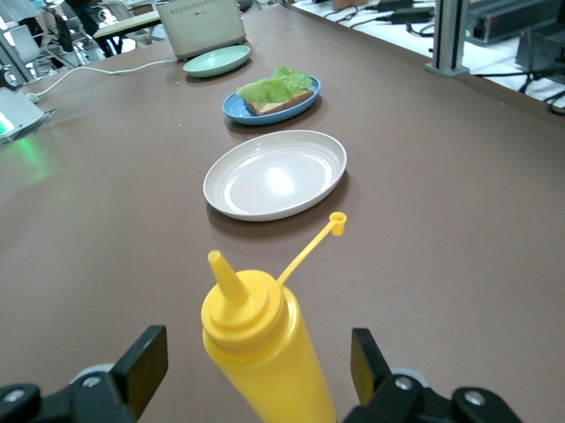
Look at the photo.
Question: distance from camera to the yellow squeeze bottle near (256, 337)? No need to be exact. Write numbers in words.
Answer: Fourteen centimetres

